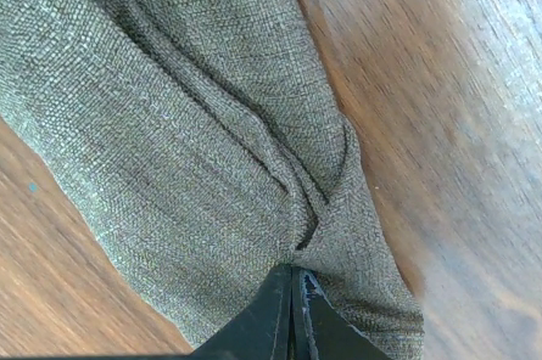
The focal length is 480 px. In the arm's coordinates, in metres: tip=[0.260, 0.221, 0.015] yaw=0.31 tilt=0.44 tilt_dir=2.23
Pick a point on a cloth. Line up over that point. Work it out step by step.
Cloth: pixel (143, 48)
Spot straight below the gripper: (297, 260)
Error right in the picture ≈ -0.038 m
Error up in the picture ≈ 0.068 m
Picture right, in the arm's axes = (cos(yaw), sin(yaw)) = (cos(0.31), sin(0.31)) = (0.952, 0.305)
Picture up, in the arm's axes = (-sin(yaw), cos(yaw)) = (-0.305, 0.952)
Move = error right * picture right + error up * picture up = -0.038 * (0.952, 0.305) + 0.068 * (-0.305, 0.952) = (-0.057, 0.053) m
New position = tip + move = (0.260, 0.221) + (-0.057, 0.053) = (0.203, 0.274) m
Distance to move = sqrt((-0.057)^2 + 0.053^2) = 0.078 m
Already lined up (within 0.02 m)? 0.078 >= 0.02, so no
